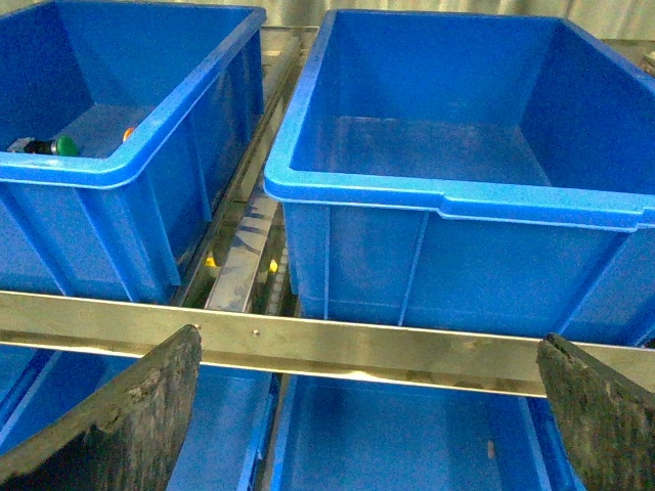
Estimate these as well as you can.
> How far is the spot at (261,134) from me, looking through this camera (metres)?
0.612 metres
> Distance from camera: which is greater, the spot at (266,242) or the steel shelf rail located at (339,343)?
The spot at (266,242)
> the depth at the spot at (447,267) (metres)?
0.315 metres
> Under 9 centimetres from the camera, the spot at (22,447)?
Yes
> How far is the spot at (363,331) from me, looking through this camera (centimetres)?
33.8 centimetres
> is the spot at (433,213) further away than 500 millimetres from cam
No
